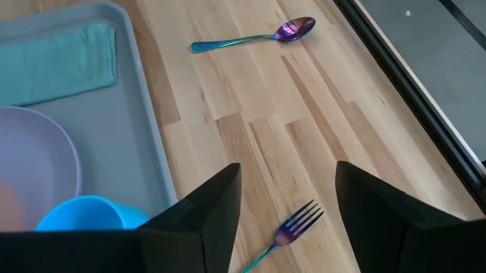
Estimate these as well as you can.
To line up with the tray at (148, 119), the gripper must shift left.
To line up with the fork at (291, 223), the gripper must shift right.
To line up with the spoon at (258, 36), the gripper must shift left.
Depth-wise, along the approach, the fork at (291, 223) lies in front of the fingers by 16.9 centimeters.
The tray at (148, 119) is at a depth of 36.3 centimeters.
Viewed through the wrist-mounted camera, the fork at (291, 223) is displaced vertically from the gripper's boresight by 17.1 centimeters down.
Ignoring sideways offset, the spoon at (258, 36) is ahead of the fingertips along the gripper's axis by 37.0 centimeters.
